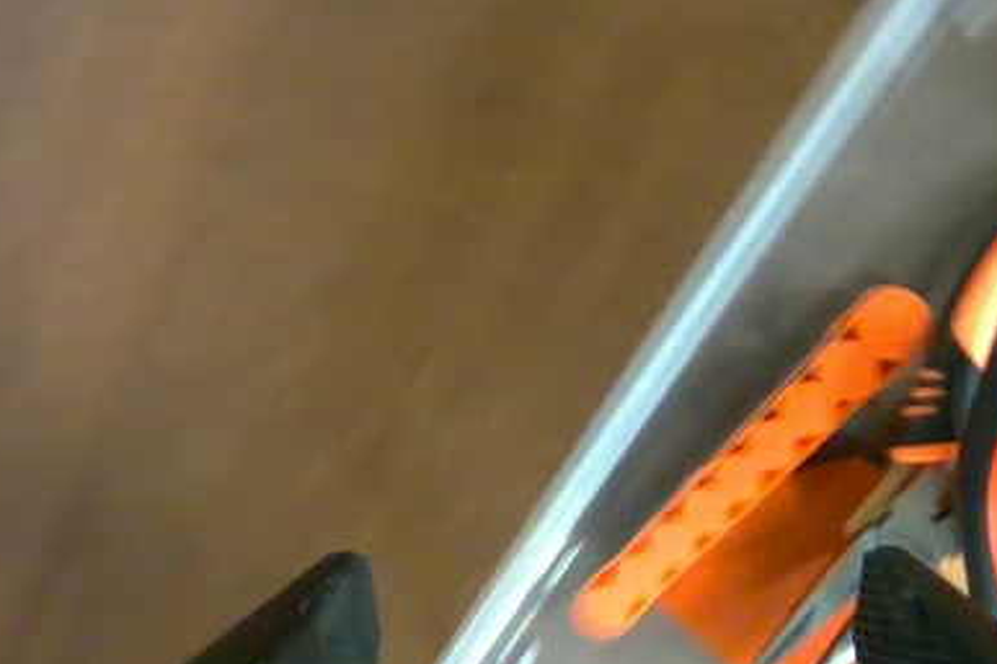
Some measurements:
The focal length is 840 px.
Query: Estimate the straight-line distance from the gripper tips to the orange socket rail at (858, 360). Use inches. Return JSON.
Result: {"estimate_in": 5.0}
